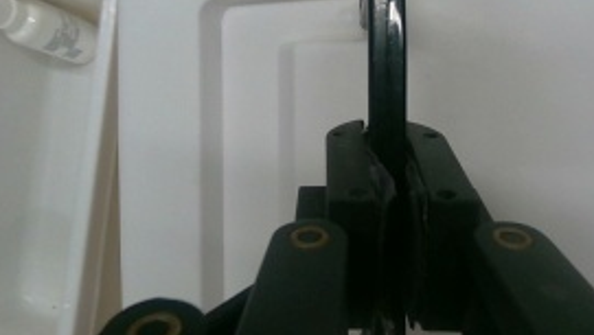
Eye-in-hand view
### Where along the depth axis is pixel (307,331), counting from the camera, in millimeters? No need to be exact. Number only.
55

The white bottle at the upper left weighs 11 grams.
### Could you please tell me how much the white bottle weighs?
The white bottle weighs 11 grams.

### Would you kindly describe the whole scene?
A black gripper reaches up from the bottom of the photo and holds a thin, dark, upright object between its jaws. Behind it is a pale surface with raised or recessed edges. On the left is part of a white bin with a white bottle in its upper part.

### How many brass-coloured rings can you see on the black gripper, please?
Three rings

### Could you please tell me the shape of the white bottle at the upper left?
The white bottle looks roughly cylindrical.

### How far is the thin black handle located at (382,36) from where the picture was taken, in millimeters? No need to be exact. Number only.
88

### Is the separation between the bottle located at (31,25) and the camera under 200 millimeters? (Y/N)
N

